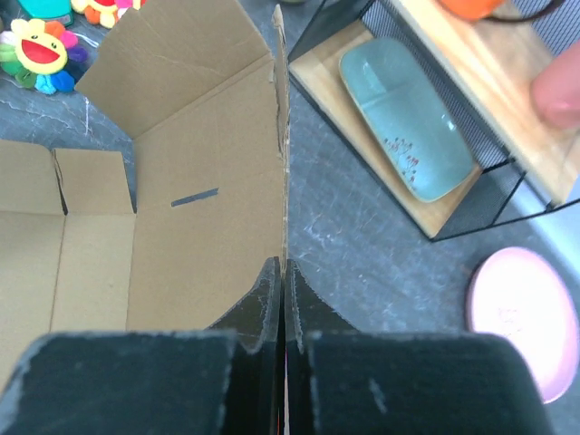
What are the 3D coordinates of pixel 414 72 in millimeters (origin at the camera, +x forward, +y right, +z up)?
(481, 172, 200)

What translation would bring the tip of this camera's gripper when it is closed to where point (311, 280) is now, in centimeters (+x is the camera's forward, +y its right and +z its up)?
(24.2, 2.7, -4.8)

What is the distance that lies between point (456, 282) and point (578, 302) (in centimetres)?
26.4

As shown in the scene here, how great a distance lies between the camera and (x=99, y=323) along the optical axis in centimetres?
27.7

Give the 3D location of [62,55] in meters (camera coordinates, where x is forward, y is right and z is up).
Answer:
(0.330, -0.213, 0.153)

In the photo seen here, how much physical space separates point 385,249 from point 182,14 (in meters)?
0.34

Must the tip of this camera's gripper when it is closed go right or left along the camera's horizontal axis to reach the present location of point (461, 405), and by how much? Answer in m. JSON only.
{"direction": "right", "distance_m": 0.017}

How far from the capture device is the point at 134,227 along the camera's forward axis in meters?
0.30

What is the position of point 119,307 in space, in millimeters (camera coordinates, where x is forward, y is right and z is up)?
(283, -136, -72)

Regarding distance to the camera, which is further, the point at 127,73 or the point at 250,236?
the point at 127,73

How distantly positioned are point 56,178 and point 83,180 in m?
0.02

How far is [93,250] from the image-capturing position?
285 millimetres

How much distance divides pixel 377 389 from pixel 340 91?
46.0cm

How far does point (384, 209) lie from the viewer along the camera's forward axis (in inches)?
17.81

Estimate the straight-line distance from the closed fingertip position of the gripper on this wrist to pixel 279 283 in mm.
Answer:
33

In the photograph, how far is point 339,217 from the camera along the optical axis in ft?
1.39

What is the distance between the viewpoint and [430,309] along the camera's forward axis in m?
0.44

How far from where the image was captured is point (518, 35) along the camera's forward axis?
1.184 ft

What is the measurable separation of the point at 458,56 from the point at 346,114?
6.09 inches

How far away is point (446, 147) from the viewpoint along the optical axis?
0.47m

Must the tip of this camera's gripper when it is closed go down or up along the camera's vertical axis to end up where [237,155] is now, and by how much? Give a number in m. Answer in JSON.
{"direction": "up", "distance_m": 0.057}

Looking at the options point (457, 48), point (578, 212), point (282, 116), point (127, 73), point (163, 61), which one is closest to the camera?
point (282, 116)

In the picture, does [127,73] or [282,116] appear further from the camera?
[127,73]

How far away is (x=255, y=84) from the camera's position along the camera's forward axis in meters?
0.20

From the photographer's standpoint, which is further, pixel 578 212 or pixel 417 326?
pixel 578 212

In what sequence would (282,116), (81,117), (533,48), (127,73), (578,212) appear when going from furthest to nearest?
(578,212) > (533,48) > (81,117) > (127,73) > (282,116)

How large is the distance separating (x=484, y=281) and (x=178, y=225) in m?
0.41
